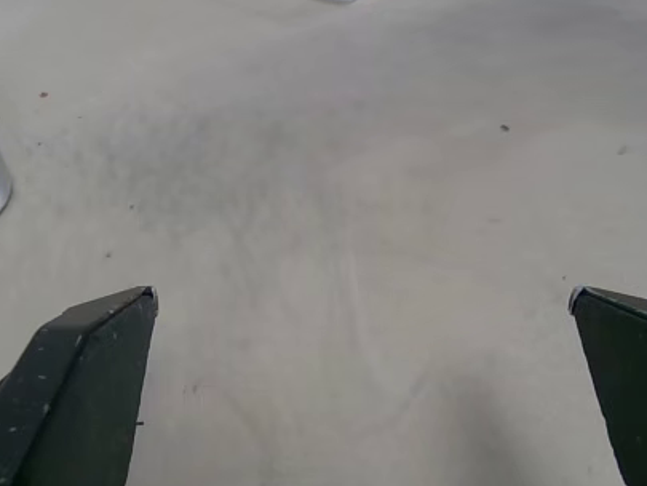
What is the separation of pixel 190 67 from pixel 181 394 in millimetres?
146

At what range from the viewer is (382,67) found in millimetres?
241

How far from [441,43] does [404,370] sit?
161mm

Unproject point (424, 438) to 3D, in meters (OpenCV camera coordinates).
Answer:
(0.021, 0.040, 0.128)

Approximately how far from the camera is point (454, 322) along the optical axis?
15.1cm

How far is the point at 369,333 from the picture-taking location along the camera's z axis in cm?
14.8

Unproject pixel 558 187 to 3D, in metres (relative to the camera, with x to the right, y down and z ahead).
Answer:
(0.070, -0.016, 0.190)

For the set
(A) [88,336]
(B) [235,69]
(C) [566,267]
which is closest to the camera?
(A) [88,336]

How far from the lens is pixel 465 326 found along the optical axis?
0.150 meters

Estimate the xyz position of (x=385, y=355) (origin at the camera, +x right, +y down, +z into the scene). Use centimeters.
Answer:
(1.4, 2.6, 14.3)

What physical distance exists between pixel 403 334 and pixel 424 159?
0.234 ft

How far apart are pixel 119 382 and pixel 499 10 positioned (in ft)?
0.829

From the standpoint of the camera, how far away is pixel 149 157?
19.8cm

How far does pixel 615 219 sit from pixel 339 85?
10.5 centimetres

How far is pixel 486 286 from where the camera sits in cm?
16.0

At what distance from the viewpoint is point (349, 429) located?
12.9 cm

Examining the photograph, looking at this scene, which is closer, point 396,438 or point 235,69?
point 396,438

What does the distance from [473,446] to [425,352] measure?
0.025 m

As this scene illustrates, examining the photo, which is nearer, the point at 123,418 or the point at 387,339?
the point at 123,418

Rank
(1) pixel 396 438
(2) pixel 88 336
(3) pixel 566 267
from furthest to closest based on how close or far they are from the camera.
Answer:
(3) pixel 566 267, (1) pixel 396 438, (2) pixel 88 336

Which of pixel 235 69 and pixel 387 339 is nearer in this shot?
pixel 387 339

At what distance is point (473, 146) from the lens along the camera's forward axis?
0.205 meters

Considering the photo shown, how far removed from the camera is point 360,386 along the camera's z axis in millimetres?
137
